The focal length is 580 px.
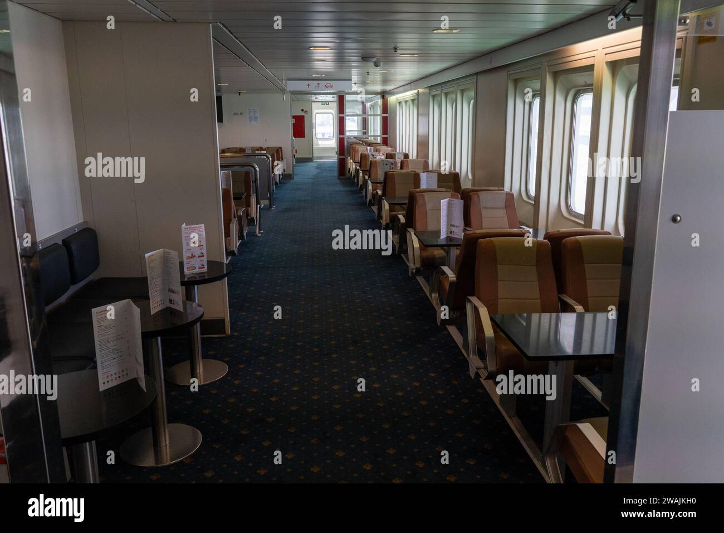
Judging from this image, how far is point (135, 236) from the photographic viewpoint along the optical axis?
501 cm

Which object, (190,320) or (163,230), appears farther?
(163,230)

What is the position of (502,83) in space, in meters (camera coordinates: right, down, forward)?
(1.95, -2.54, 8.09)

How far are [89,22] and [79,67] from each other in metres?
0.36

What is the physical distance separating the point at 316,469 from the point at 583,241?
221 cm

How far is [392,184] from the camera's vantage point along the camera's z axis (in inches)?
365

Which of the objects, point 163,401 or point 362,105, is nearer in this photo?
point 163,401

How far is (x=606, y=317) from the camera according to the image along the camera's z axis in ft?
10.4

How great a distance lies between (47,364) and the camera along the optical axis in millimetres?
1196

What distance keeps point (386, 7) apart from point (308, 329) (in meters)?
2.77

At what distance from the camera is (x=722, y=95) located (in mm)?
2418

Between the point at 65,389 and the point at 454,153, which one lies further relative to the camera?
the point at 454,153

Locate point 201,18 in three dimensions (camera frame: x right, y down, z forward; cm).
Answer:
(-125, -193, 454)

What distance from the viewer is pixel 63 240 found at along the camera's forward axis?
14.4 ft

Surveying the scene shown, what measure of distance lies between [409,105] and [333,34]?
477 inches

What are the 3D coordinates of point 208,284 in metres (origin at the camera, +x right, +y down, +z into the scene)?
(-1.35, 0.16, 5.13)

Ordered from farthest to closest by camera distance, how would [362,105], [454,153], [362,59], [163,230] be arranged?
[362,105] → [454,153] → [362,59] → [163,230]

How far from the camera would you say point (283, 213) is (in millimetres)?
11750

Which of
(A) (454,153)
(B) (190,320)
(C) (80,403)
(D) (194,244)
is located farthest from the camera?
(A) (454,153)

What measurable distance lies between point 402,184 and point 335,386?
5632mm

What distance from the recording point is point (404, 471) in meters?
3.15

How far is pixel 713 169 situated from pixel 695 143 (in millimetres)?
79

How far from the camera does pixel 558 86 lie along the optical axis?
6555 mm
